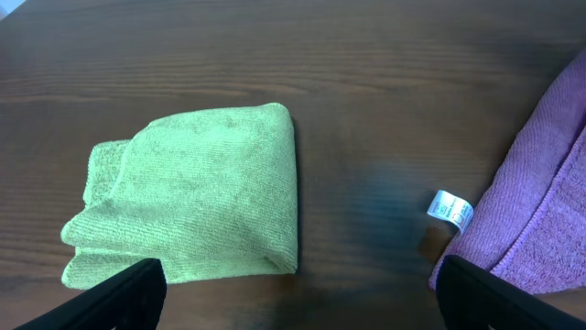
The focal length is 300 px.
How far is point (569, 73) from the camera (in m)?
0.246
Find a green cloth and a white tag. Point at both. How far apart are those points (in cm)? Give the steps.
Green cloth: at (189, 193), depth ≈ 19.3 cm
White tag: at (450, 209), depth ≈ 18.3 cm
Difference across the image ≈ 16.5 cm
Depth difference = 19.3 − 18.3 = 1.0 cm
Total distance = √(difference across the image² + depth difference²) = √(16.5² + 1.0²) = 16.5 cm
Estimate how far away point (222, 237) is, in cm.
17.4
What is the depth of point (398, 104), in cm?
27.4
